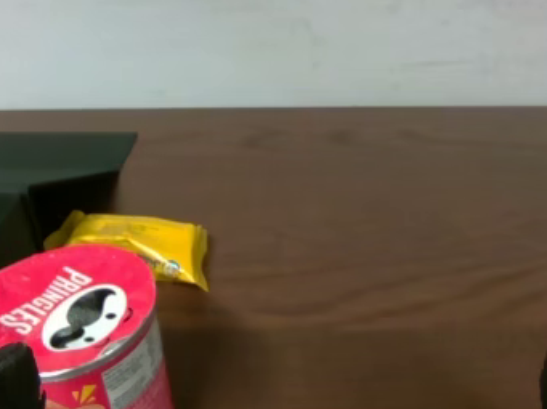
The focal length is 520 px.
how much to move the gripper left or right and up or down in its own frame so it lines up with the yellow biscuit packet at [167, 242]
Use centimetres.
Left by 7.9 cm, down by 10.5 cm.
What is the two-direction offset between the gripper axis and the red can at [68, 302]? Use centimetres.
Left by 8.4 cm, down by 5.1 cm.
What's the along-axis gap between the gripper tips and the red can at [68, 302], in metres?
0.093 m.
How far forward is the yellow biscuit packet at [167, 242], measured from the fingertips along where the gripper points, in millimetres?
233 mm.
